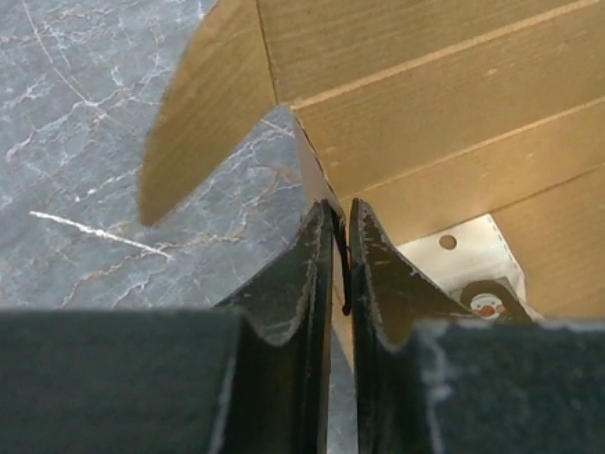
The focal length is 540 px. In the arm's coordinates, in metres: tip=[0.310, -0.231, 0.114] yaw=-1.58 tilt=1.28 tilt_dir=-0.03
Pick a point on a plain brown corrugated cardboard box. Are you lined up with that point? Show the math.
Plain brown corrugated cardboard box: at (530, 56)
Spot straight below the gripper: (333, 282)
Error right in the image ≈ 0.058 m
Error up in the image ≈ 0.050 m
Image right, in the arm's axes = (cos(yaw), sin(yaw)) = (cos(-1.58), sin(-1.58)) = (-0.009, -1.000)
Image up, in the arm's axes = (-sin(yaw), cos(yaw)) = (1.000, -0.009)
Move = error right × image right + error up × image up = 0.058 × (-0.009, -1.000) + 0.050 × (1.000, -0.009) = (0.049, -0.058) m
New position = tip + move = (0.310, -0.231) + (0.049, -0.058) = (0.359, -0.289) m
Distance to move = √(0.049² + (-0.058)²) = 0.076 m
Lined up (within 0.02 m)? 0.076 ≥ 0.02, so no
